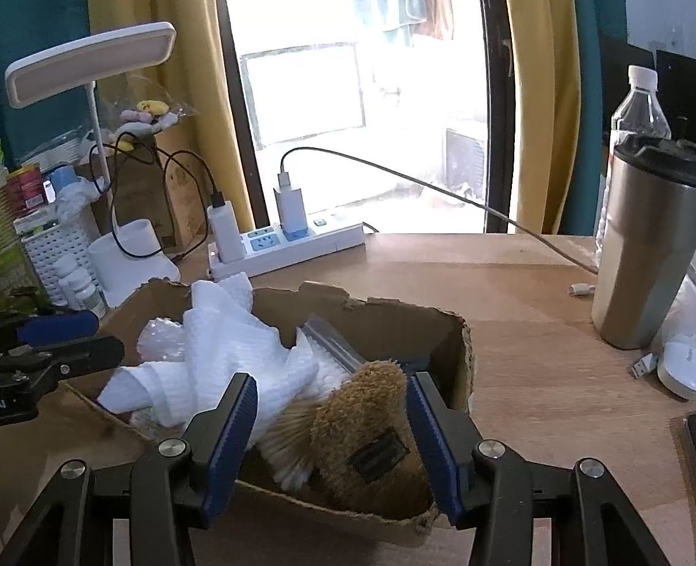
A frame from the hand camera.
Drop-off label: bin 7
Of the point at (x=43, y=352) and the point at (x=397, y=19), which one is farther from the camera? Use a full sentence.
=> Measured from the camera, the farther of the point at (x=397, y=19) and the point at (x=43, y=352) is the point at (x=397, y=19).
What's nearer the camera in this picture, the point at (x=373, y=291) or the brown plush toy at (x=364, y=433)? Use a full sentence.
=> Between the point at (x=373, y=291) and the brown plush toy at (x=364, y=433), the one more in the foreground is the brown plush toy at (x=364, y=433).
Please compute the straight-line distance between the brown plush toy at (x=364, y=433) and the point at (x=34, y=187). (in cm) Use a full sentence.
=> As the crow flies, the brown plush toy at (x=364, y=433) to the point at (x=34, y=187) is 48.6 cm.
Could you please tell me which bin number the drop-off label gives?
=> The drop-off label gives bin 7.
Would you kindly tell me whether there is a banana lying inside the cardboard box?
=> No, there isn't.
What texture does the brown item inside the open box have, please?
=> Fuzzy and curly
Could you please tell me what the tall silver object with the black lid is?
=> It is a metal tumbler.
